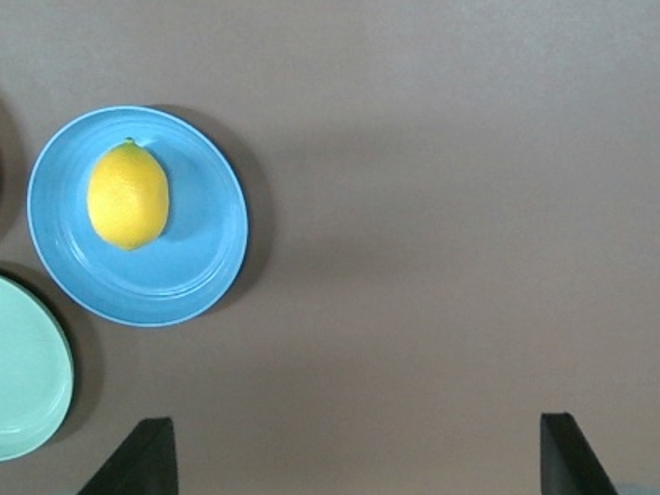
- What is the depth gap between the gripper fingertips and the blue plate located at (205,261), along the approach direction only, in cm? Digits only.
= 39.0
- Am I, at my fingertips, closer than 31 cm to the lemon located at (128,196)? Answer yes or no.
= no
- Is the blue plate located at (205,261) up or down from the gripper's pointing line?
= down
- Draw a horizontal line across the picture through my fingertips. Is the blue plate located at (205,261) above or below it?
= above
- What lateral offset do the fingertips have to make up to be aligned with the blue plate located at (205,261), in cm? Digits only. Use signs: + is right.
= -16.0
